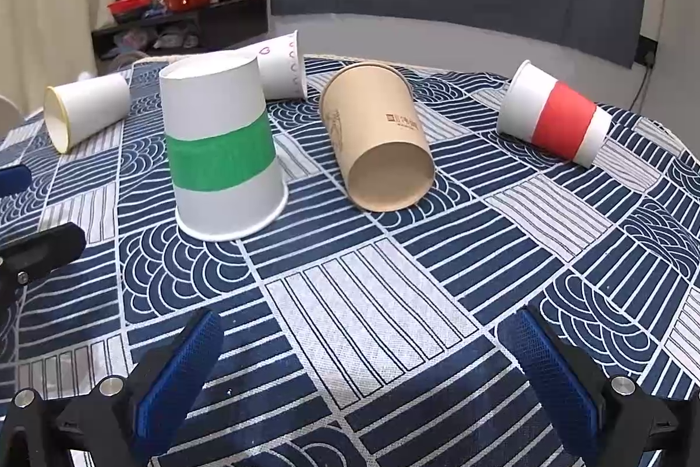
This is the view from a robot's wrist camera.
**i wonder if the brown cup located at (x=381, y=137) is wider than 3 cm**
yes

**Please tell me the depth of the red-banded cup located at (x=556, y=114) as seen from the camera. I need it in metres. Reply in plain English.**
The camera sees the red-banded cup located at (x=556, y=114) at a depth of 0.250 m.

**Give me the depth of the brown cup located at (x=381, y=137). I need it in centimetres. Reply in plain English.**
From where the picture was taken, the brown cup located at (x=381, y=137) is about 18.1 cm away.

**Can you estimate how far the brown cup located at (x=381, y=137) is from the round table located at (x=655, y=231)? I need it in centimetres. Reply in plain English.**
Measured point to point, the round table located at (x=655, y=231) and the brown cup located at (x=381, y=137) are 22.1 cm apart.

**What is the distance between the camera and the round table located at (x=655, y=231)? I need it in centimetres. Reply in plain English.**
The round table located at (x=655, y=231) appears at a camera distance of 20.4 cm.

